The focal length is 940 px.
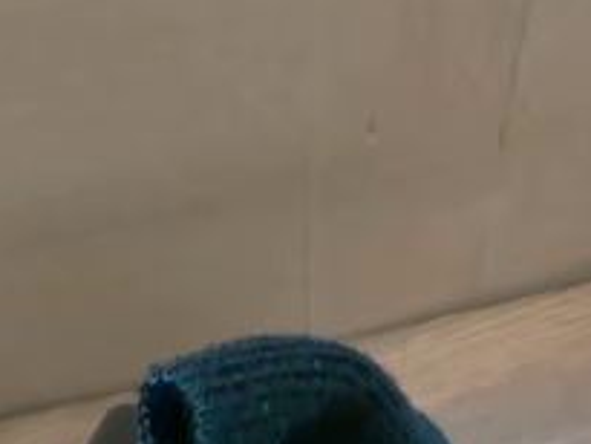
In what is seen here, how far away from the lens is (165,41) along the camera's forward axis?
0.519m

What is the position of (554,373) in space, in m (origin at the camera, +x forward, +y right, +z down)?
(0.779, 0.199, 0.116)

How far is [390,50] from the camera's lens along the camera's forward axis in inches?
22.74

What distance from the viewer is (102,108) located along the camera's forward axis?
544 millimetres

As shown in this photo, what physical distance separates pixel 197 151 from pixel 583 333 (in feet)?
1.264

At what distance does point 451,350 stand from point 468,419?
6.5cm

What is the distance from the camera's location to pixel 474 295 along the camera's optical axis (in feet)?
2.674

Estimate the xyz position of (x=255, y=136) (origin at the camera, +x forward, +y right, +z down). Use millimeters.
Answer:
(597, -27, -55)

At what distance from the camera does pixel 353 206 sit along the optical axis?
0.679 m

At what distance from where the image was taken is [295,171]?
0.634 metres

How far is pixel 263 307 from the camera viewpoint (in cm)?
74.0

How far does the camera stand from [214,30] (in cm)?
52.4

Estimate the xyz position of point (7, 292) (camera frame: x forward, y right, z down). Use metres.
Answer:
(0.647, -0.203, 0.050)

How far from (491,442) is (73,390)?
324mm

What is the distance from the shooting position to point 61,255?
0.633 m
